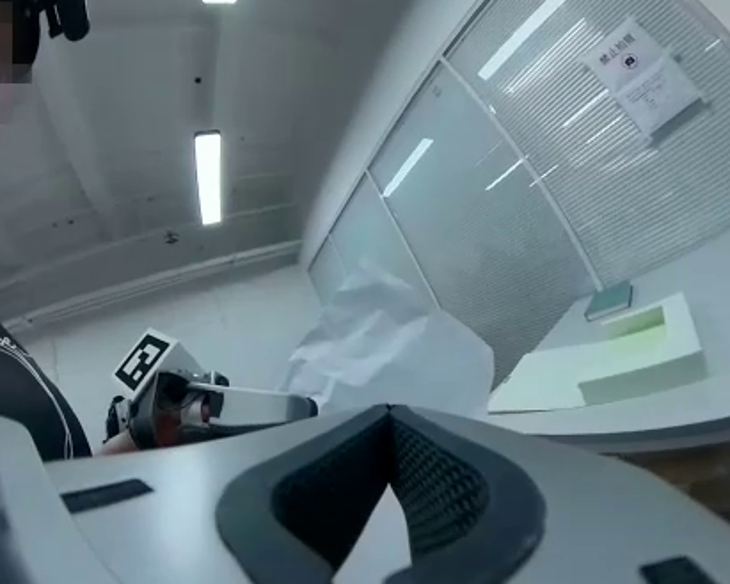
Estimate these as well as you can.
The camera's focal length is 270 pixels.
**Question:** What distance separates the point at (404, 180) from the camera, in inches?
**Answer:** Around 75.5in.

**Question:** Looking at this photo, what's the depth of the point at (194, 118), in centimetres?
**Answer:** Around 222.9cm.

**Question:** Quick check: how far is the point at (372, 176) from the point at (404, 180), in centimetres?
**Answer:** Around 39.5cm.

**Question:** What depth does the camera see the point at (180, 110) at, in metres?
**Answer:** Around 2.090m.

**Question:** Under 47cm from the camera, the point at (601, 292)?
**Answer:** No.

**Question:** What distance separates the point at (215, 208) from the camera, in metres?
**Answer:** Around 2.528m.

